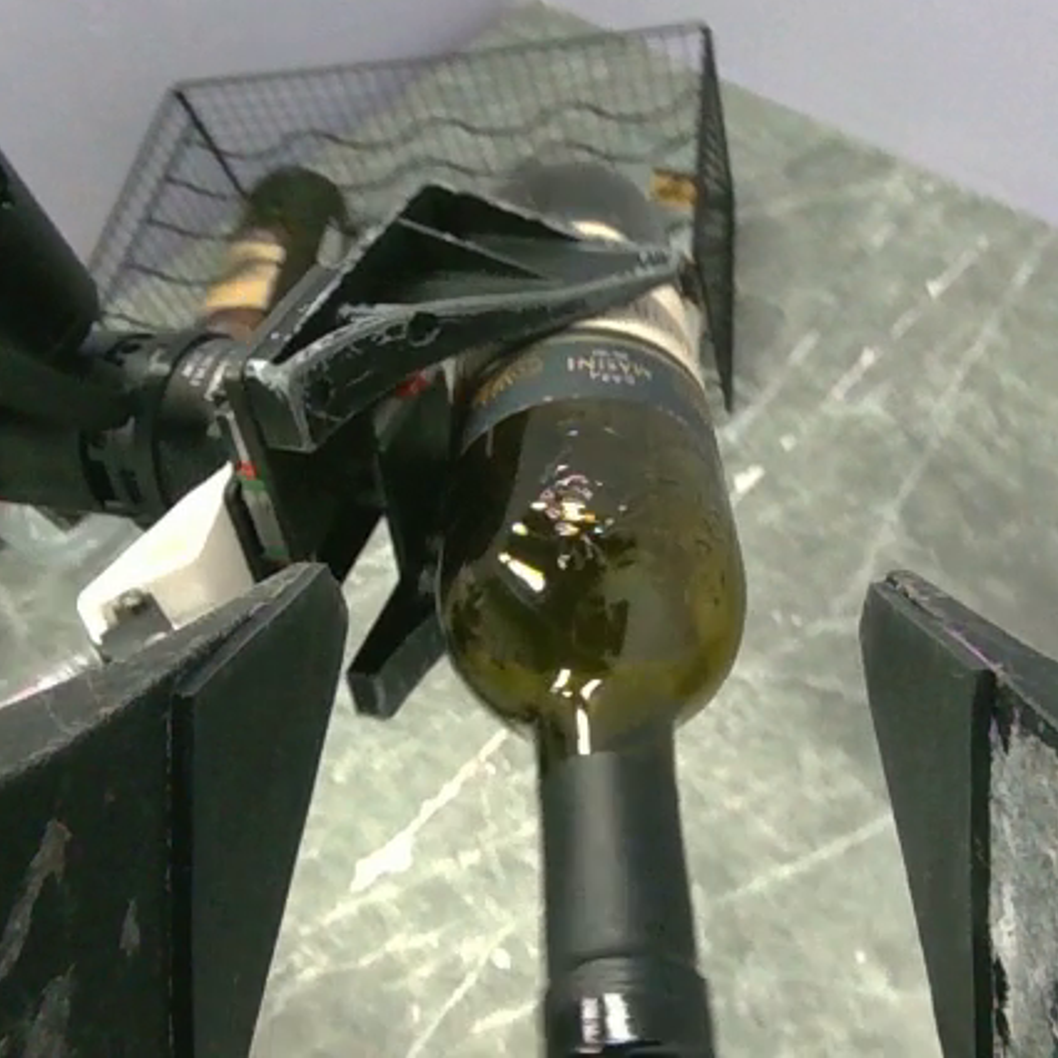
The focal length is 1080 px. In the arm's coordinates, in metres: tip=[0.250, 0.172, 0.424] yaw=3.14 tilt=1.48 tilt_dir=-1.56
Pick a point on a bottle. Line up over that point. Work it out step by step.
Bottle: at (591, 553)
Where the gripper would land: (675, 783)
Gap right in the picture ≈ -0.016 m
Gap up in the picture ≈ 0.047 m
Picture right, in the arm's axes = (cos(yaw), sin(yaw)) = (cos(3.14), sin(3.14)) = (-1.000, 0.002)
Picture up, in the arm's axes = (-sin(yaw), cos(yaw)) = (-0.002, -1.000)
Move = gap right * picture right + gap up * picture up = -0.016 * (-1.000, 0.002) + 0.047 * (-0.002, -1.000) = (0.016, -0.047) m
New position = tip + move = (0.250, 0.172) + (0.016, -0.047) = (0.266, 0.125) m
Distance to move = sqrt(0.016^2 + (-0.047)^2) = 0.050 m
Already lined up (within 0.02 m)? 0.050 >= 0.02, so no
